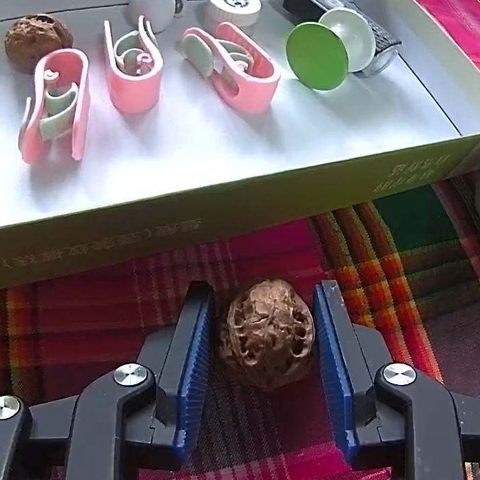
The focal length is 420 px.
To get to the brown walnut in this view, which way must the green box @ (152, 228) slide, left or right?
right
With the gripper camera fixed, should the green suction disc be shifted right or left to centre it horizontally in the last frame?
left
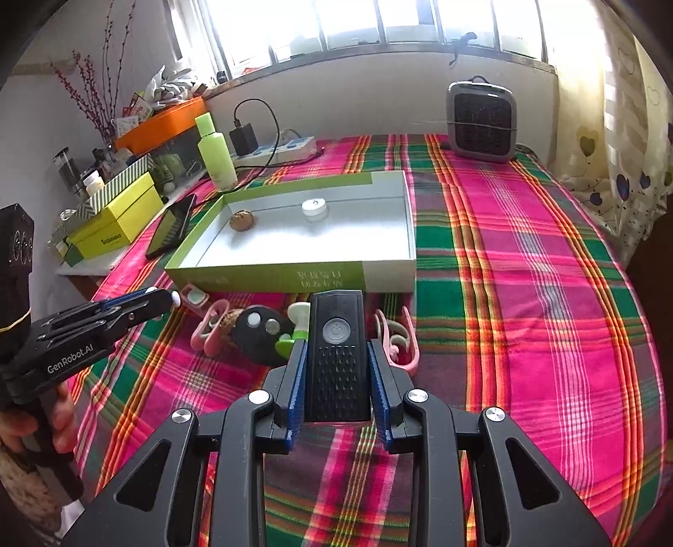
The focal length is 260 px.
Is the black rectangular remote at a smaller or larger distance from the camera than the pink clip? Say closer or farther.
closer
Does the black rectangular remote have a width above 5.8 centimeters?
no
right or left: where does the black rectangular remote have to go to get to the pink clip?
left
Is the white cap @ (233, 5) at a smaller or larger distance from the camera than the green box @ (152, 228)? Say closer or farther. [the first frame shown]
farther
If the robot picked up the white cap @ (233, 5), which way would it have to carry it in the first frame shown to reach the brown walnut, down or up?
down
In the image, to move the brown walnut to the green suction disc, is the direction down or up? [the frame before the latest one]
up
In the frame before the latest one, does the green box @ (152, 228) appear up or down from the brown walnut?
up
